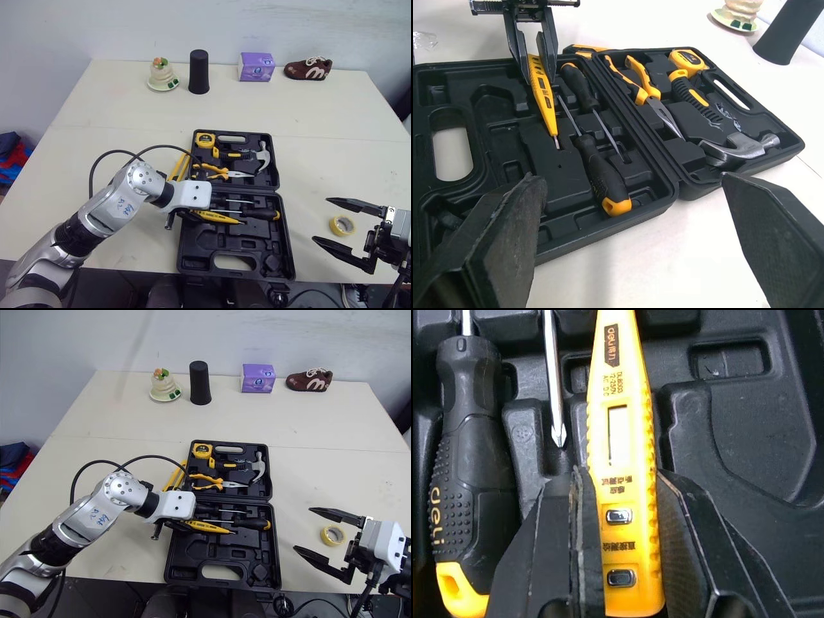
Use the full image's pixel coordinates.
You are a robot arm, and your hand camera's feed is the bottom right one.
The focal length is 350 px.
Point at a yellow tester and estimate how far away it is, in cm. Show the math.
Location: (611, 423)
Edge pixels: (588, 438), (653, 434)
Apparent size = sqrt((653 - 588)^2 + (438 - 434)^2) = 65 px
True size ≈ 1.8 cm
Distance = focal length * true size / apparent size = 350 * 1.8 / 65 = 9.7 cm
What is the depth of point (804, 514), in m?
0.10
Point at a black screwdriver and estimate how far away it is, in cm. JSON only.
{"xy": [468, 512], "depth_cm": 9.5}
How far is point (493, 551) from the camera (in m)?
0.10
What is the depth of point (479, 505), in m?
0.10
